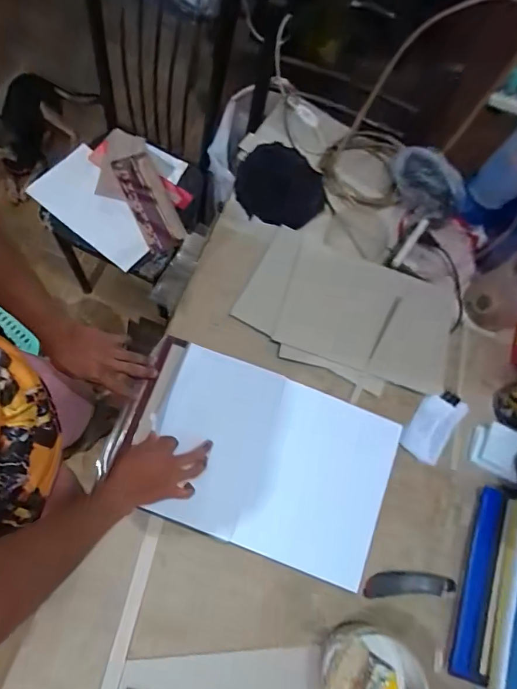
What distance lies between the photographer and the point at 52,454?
1.580ft

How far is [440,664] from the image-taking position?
57.8 centimetres

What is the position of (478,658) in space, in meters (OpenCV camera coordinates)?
(0.327, 0.475, 0.581)

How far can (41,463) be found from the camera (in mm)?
456

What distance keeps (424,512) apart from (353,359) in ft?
0.924

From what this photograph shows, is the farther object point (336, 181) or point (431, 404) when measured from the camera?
point (336, 181)

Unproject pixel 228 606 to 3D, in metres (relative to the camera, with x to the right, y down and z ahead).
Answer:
(-0.045, 0.389, 0.538)

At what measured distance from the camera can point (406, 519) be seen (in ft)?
2.167

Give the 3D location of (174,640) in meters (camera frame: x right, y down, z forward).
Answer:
(-0.121, 0.428, 0.509)

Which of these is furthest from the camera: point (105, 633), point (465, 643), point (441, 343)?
point (441, 343)

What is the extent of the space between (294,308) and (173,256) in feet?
1.614

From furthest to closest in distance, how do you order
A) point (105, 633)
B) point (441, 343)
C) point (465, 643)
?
point (441, 343)
point (465, 643)
point (105, 633)

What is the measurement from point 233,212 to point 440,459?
58.1 centimetres

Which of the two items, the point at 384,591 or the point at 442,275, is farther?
the point at 442,275

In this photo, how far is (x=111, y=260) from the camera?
1066 mm

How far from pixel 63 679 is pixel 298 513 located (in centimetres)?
41.3

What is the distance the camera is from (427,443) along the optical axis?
70.1 cm

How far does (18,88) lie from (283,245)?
5.018ft

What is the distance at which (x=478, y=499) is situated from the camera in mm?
678

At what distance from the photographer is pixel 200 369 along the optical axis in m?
0.663

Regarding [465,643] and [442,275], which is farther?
[442,275]

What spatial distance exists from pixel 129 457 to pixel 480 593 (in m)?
0.583

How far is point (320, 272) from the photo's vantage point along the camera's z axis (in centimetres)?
72.8
